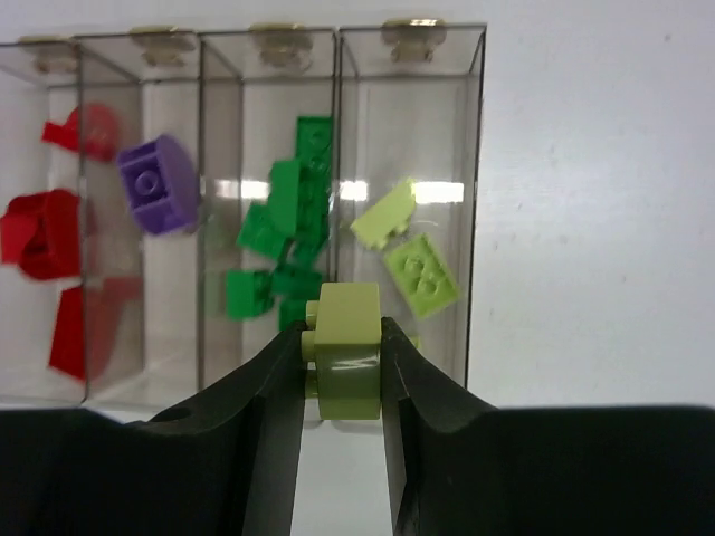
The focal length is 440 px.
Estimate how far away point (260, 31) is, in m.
0.245
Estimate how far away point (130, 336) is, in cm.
33.7
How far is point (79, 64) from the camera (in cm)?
26.4
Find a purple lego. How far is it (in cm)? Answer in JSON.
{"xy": [160, 179], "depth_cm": 28.1}
